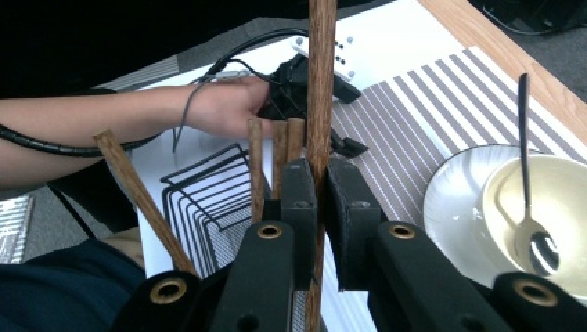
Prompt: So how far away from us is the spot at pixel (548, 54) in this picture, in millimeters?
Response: 1284 mm or so.

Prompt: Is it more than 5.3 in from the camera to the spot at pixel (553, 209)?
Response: yep

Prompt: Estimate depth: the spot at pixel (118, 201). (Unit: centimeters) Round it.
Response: Close to 53 cm.

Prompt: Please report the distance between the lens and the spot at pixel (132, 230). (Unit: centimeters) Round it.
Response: The camera is 46 cm from the spot at pixel (132, 230).

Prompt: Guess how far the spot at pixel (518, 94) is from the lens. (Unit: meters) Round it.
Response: The spot at pixel (518, 94) sits about 0.25 m away.

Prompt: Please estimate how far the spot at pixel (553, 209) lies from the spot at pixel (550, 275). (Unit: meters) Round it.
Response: roughly 0.06 m

